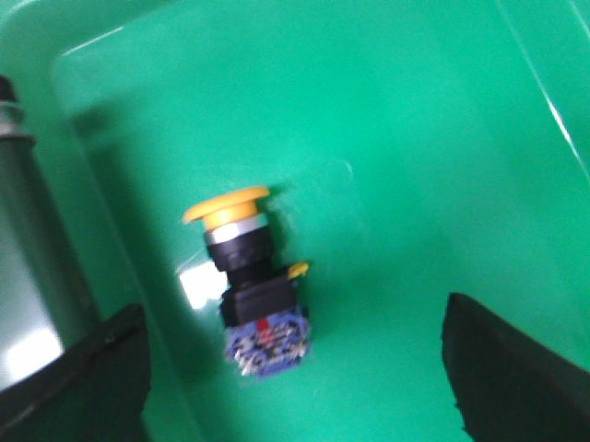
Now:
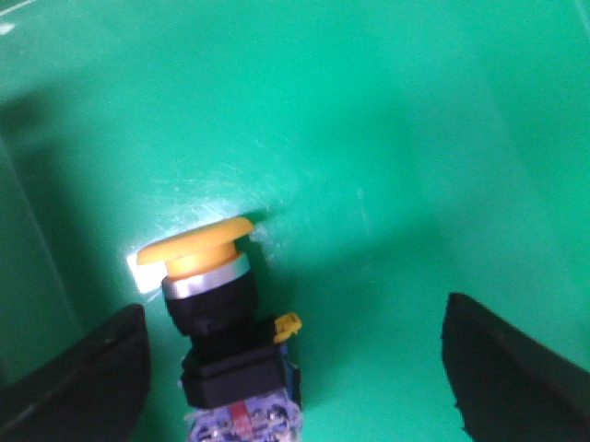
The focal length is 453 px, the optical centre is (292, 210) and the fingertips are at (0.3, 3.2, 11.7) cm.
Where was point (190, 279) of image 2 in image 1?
[223, 228]
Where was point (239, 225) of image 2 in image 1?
[259, 190]
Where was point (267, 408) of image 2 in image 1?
[284, 323]
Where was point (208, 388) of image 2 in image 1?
[240, 309]
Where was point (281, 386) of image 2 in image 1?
[294, 306]
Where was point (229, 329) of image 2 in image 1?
[253, 265]
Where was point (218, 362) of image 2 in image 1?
[247, 290]
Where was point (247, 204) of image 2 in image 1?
[266, 182]
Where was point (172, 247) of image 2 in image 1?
[209, 204]
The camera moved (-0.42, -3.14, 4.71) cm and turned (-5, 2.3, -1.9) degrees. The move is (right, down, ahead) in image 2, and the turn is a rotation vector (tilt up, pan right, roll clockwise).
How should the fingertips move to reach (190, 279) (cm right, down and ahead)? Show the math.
Match in image 1: (223, 228)
Lens distortion: small
With the camera's turn undone = (223, 228) rotated by (5, -2.3, 1.9) degrees = (204, 186)
Parallax in y = 186 − 279 = -93 px
Pixels from centre = 186 − 210 = -24 px
Depth = (focal length × move down − pixels from centre × move ahead) ÷ parallax = (453 × (-3.14) − (-24) × 4.71) ÷ (-93) = (-1422.42 − (-113.04)) ÷ (-93) = -1309.38 ÷ (-93) = 14.1 cm
Right of the camera = (x − centre x) × depth ÷ focal length = (190 − 292) × 14.1 ÷ 453 = -3.2 cm
Down from the camera = (y − centre y) × depth ÷ focal length = (279 − 210) × 14.1 ÷ 453 = 2.1 cm
From the fingertips = (right, down, depth) − fingertips = (-3.2, 2.1, 14.1) − (0.3, 3.2, 11.7) = (-3.5, -1.1, 2.4) cm
If I closed now, would that point be between the fingertips? no
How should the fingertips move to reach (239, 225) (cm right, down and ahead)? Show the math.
Match in image 1: (259, 190)
Lens distortion: small
With the camera's turn undone = (259, 190) rotated by (5, -2.3, 1.9) degrees = (242, 149)
Parallax in y = 149 − 225 = -76 px
Pixels from centre = 149 − 210 = -61 px
Depth = (focal length × move down − pixels from centre × move ahead) ÷ parallax = (453 × (-3.14) − (-61) × 4.71) ÷ (-76) = (-1422.42 − (-287.31)) ÷ (-76) = -1135.11 ÷ (-76) = 14.9 cm
Right of the camera = (x − centre x) × depth ÷ focal length = (239 − 292) × 14.9 ÷ 453 = -1.7 cm
Down from the camera = (y − centre y) × depth ÷ focal length = (225 − 210) × 14.9 ÷ 453 = 0.5 cm
From the fingertips = (right, down, depth) − fingertips = (-1.7, 0.5, 14.9) − (0.3, 3.2, 11.7) = (-2.0, -2.7, 3.2) cm
If I closed now, would that point be between the fingertips? no
